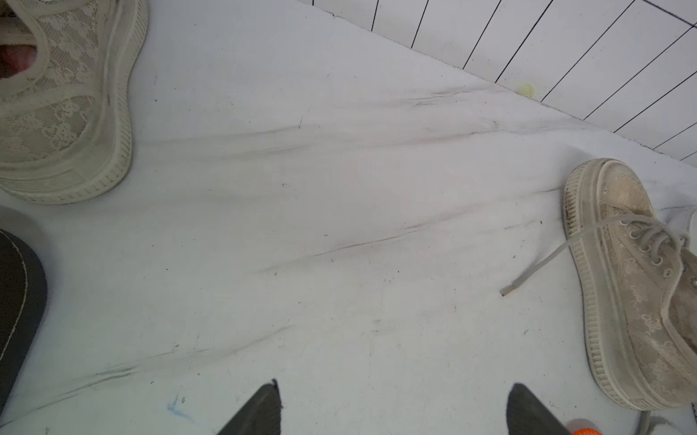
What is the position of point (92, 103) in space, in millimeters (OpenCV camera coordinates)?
(-178, -75, 236)

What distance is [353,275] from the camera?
0.859 feet

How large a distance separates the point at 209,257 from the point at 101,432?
116mm

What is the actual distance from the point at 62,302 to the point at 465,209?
1.088 ft

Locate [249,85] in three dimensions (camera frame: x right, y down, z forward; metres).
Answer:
(-0.095, -0.121, 0.312)

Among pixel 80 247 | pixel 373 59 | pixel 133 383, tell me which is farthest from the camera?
pixel 373 59

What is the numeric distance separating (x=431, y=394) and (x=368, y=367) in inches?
2.25

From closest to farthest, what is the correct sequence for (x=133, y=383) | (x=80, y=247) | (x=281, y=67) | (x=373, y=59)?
1. (x=133, y=383)
2. (x=80, y=247)
3. (x=281, y=67)
4. (x=373, y=59)

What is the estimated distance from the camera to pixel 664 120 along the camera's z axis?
391mm

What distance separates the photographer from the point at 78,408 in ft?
0.673

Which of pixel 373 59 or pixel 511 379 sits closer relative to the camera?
pixel 511 379

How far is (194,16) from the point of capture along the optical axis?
1.084ft

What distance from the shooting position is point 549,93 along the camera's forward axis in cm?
40.5

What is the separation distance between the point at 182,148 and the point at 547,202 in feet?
1.252

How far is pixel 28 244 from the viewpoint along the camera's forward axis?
0.234 meters

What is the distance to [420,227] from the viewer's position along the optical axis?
28.9 centimetres

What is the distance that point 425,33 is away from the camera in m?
0.384

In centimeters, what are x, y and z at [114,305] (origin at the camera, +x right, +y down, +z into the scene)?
(-16.1, 5.8, 22.8)

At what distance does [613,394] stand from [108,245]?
17.53 inches

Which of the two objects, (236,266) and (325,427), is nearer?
(325,427)

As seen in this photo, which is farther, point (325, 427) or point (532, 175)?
point (532, 175)

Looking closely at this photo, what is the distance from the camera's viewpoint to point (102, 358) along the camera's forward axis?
0.216m

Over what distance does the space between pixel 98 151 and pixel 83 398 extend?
0.508 feet
